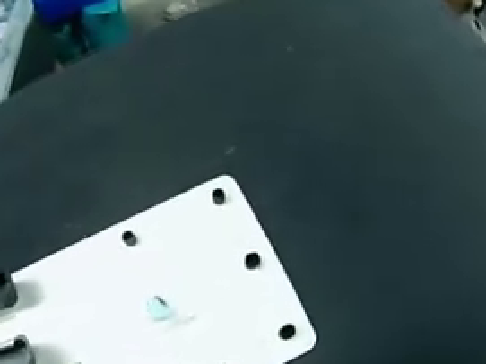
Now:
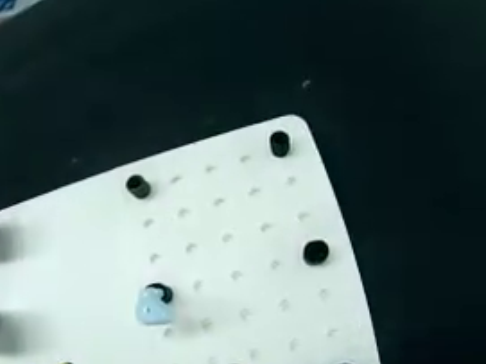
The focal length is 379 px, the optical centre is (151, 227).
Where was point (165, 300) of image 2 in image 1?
[164, 304]
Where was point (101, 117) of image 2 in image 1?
[87, 192]
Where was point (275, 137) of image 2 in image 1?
[215, 192]
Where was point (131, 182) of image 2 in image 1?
[125, 235]
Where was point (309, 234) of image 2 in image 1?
[246, 250]
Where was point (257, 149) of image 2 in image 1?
[204, 202]
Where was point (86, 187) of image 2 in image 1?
[90, 243]
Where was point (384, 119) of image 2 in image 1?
[287, 166]
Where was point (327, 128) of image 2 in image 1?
[253, 182]
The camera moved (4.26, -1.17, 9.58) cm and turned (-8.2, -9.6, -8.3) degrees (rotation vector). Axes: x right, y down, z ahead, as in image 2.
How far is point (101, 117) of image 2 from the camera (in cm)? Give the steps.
Match in image 1: (87, 192)
Lens distortion: small
Corrected for the turn = (87, 192) rotated by (8.2, 9.6, 8.3) degrees = (160, 133)
Shift in x = 160 − 101 = 59 px
Pixels from centre = 160 − 151 = 9 px
Depth = (focal length × move right − pixels from centre × move ahead) ÷ shift = (379 × 4.26 − 9 × 9.58) ÷ 59 = (1614.54 − 86.22) ÷ 59 = 1528.32 ÷ 59 = 25.9 cm
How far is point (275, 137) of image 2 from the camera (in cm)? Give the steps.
Match in image 1: (215, 192)
Lens distortion: too large to triangulate
Estimated depth ≈ 18.6 cm
